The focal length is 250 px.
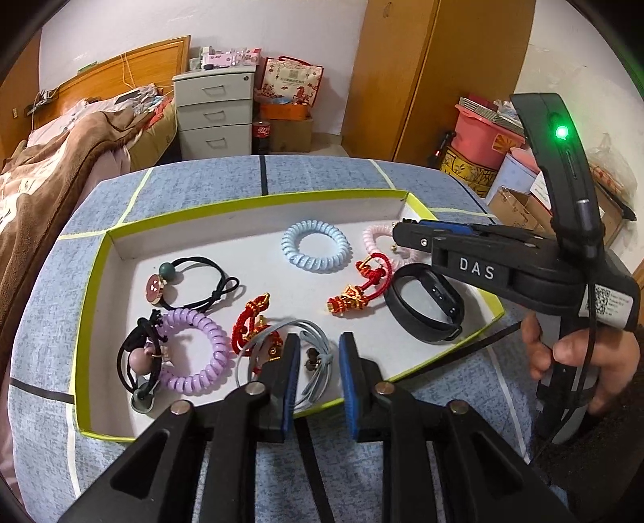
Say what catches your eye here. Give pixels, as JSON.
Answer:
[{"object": "black band", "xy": [423, 307]}, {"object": "purple coil tie", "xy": [197, 350]}, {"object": "grey-blue tie", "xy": [314, 358]}, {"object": "light blue coil tie", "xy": [315, 251]}, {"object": "pink coil tie", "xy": [372, 237]}]

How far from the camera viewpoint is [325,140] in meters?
1.594

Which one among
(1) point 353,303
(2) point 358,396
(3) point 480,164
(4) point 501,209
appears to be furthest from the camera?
(3) point 480,164

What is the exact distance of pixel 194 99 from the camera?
2.712 ft

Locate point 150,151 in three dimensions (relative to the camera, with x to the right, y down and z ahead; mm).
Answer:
(-674, -505, 731)

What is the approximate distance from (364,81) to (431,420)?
1549mm

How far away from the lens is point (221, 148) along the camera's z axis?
109.0 cm

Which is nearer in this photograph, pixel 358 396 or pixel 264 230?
pixel 358 396

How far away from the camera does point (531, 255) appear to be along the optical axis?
0.070m

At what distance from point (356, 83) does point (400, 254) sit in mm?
1543

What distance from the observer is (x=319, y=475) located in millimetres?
98

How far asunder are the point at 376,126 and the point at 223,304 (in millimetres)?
1220

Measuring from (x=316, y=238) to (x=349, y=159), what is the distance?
178mm

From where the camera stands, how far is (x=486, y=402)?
0.432ft

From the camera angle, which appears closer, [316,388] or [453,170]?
[316,388]

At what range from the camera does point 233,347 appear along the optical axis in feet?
0.410

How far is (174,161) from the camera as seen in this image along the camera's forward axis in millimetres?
1034

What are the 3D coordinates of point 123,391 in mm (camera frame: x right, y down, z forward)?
(-117, 69, 103)
